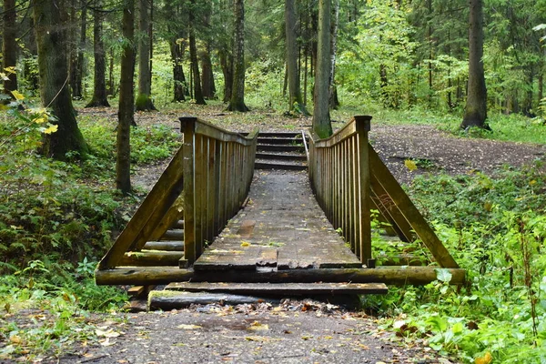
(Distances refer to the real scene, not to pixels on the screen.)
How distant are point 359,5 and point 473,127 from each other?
87.0 ft

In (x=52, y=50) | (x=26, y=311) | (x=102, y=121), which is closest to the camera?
(x=26, y=311)

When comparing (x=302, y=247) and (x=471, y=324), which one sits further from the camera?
(x=302, y=247)

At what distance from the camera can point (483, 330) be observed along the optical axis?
315 cm

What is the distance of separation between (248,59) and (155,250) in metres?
32.6

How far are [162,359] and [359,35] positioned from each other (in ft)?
118

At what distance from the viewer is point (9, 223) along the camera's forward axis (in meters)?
7.81

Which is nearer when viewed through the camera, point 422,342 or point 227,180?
point 422,342

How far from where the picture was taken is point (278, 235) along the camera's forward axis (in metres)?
6.57

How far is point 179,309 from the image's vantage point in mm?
4305

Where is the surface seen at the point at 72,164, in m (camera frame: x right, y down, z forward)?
(-4.52, -0.40, 11.45)

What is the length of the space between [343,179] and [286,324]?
9.10 feet

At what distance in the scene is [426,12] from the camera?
31.7 metres

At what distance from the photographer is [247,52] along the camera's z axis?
33.9 m

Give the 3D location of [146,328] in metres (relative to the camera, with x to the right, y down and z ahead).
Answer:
(-0.91, 1.05, 3.64)

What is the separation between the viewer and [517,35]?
69.9 ft

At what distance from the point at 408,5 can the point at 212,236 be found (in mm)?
36098

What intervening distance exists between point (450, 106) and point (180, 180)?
33810 millimetres

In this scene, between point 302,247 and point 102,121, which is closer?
point 302,247

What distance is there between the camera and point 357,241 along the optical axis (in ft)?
17.1

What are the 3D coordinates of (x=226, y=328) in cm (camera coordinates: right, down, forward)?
(-34, 106, 368)

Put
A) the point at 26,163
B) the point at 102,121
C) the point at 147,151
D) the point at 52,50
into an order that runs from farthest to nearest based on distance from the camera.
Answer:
the point at 102,121, the point at 147,151, the point at 52,50, the point at 26,163

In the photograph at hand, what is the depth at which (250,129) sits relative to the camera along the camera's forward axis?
19766 mm
